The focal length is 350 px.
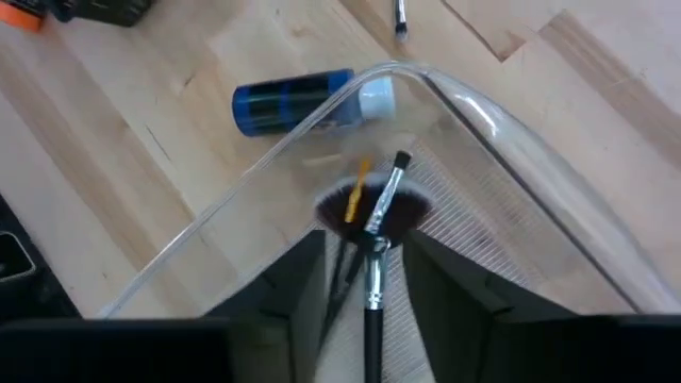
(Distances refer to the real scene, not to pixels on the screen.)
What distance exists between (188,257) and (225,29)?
170mm

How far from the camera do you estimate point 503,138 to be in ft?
0.38

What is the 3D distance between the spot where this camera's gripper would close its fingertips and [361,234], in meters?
0.10

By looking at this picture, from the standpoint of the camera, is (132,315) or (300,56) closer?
(300,56)

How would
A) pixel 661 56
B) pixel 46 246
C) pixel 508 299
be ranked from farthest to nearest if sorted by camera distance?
1. pixel 46 246
2. pixel 661 56
3. pixel 508 299

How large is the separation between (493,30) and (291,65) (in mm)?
129

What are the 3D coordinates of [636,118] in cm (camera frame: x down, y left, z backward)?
(-4.0, -16.5, -18.9)

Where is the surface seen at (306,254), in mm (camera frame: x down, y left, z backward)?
(16, 8, -87)

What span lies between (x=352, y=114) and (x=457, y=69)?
0.07 m

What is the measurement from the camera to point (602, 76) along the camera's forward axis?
0.632 ft

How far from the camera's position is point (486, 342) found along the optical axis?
0.210ft

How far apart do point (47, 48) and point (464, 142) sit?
0.34 metres

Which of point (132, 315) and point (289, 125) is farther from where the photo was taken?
point (132, 315)

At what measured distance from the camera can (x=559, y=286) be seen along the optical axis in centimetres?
20.1

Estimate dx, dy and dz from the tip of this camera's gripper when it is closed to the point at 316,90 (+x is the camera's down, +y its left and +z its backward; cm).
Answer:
(-7.7, 2.4, -9.2)

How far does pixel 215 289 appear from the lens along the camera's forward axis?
25.6 centimetres

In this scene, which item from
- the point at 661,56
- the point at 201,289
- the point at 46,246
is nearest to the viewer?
the point at 661,56

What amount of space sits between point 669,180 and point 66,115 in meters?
0.42

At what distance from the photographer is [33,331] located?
35 mm

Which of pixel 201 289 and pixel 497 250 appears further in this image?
pixel 201 289

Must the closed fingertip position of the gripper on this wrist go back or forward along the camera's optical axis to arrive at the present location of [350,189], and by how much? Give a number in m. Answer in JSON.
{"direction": "forward", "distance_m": 0.103}

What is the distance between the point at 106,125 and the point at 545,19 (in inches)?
12.53

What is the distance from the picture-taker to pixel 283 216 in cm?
24.1

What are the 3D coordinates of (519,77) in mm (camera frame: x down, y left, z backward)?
(-67, -107, -203)

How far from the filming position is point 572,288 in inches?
7.86

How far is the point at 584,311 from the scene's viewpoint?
199 mm

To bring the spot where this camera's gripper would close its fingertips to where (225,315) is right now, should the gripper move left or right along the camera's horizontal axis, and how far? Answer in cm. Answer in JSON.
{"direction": "left", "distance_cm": 3.0}
